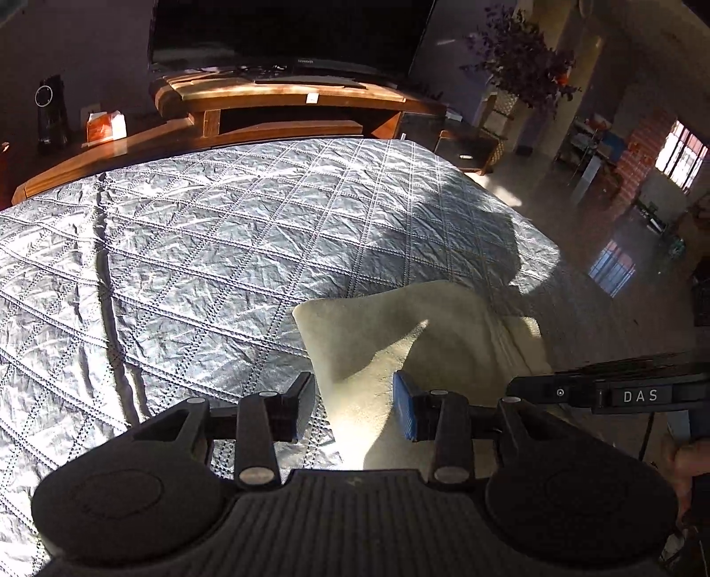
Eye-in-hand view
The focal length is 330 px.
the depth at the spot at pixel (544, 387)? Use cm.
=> The camera sees the spot at pixel (544, 387) at a depth of 18.2 cm.
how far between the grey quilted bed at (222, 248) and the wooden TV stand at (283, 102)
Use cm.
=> A straight line from the grey quilted bed at (222, 248) to the wooden TV stand at (283, 102) would be 78.7 cm long.
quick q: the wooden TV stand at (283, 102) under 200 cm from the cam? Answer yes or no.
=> Yes
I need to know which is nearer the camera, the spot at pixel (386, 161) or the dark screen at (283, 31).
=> In the comparison between the spot at pixel (386, 161) and the dark screen at (283, 31), the closer to the camera is the spot at pixel (386, 161).
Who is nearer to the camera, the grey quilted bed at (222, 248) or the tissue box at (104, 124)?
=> Between the grey quilted bed at (222, 248) and the tissue box at (104, 124), the one closer to the camera is the grey quilted bed.
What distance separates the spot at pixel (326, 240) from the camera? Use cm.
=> The spot at pixel (326, 240) appears at a camera distance of 34.2 cm.
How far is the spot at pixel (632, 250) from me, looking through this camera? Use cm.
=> The depth at the spot at pixel (632, 250) is 206.5 cm.
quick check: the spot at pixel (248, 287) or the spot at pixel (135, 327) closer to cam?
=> Looking at the spot at pixel (248, 287) and the spot at pixel (135, 327), what sits nearer the lens is the spot at pixel (135, 327).
